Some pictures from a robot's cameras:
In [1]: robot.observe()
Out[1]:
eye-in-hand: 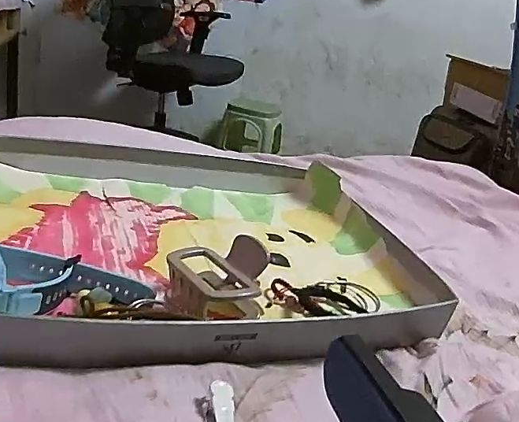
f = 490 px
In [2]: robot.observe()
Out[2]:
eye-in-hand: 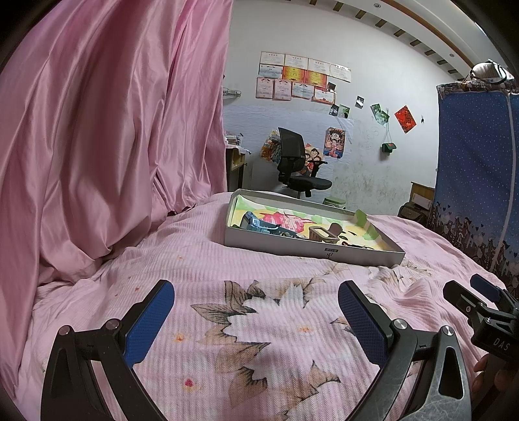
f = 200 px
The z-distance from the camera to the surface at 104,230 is 13.3 inches.
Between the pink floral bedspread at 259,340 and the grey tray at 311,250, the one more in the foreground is the pink floral bedspread.
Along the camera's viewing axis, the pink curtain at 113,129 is 12.1 inches out.
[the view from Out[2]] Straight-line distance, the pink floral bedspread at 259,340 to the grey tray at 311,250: 7.4 inches.
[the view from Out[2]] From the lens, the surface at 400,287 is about 9.9 inches away.
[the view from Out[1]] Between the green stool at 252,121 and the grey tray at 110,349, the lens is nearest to the grey tray.
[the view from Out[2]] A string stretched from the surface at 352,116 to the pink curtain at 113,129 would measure 99.4 inches.
